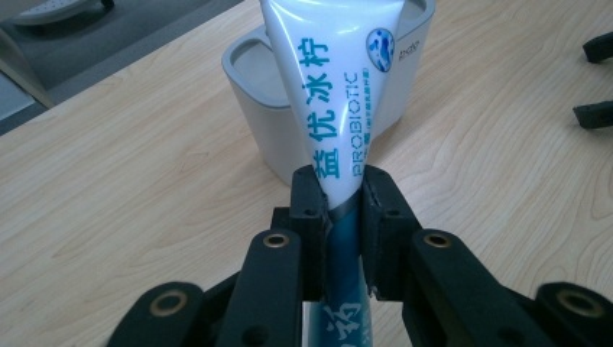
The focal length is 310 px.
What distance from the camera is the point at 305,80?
0.089 meters

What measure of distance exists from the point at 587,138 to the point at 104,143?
0.469m

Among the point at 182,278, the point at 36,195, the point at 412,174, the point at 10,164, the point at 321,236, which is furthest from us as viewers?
the point at 10,164

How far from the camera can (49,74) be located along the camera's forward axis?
1.352 metres

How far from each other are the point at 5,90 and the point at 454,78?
1450mm

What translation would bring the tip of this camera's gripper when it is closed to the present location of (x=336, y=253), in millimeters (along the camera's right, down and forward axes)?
(-1, 16, -22)

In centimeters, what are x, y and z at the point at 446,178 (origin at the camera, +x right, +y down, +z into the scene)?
(12.2, 0.4, 27.4)

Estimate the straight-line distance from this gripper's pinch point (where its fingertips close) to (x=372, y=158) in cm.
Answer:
18.6

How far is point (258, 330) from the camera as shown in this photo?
4.9 cm

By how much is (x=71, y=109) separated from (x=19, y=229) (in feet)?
0.477

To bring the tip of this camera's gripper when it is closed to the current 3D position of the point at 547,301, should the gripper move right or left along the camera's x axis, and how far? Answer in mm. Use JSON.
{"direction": "right", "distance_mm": 34}

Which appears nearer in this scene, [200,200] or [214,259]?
[214,259]

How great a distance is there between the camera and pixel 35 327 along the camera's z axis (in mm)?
240

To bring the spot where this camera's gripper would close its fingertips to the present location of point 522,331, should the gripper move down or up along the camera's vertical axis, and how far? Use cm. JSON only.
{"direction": "down", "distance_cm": 1.7}

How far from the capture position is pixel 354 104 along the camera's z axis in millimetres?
89

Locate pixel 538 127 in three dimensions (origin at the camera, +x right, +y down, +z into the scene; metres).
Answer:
(0.218, -0.043, 0.292)

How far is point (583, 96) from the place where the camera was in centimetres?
30.7

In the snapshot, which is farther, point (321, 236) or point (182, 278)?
point (182, 278)

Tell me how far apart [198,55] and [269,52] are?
0.210 m

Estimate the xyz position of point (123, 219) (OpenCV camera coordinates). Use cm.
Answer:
(-16.5, 4.1, 28.1)

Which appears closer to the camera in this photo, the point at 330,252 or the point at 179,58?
the point at 330,252

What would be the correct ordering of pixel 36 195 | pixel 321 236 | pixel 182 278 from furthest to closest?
pixel 36 195, pixel 182 278, pixel 321 236

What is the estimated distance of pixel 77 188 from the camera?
30.2cm

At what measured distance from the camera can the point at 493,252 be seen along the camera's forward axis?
0.786 ft

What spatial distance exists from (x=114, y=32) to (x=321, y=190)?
1.774 meters

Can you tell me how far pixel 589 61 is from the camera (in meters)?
0.327

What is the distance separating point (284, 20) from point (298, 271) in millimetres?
68
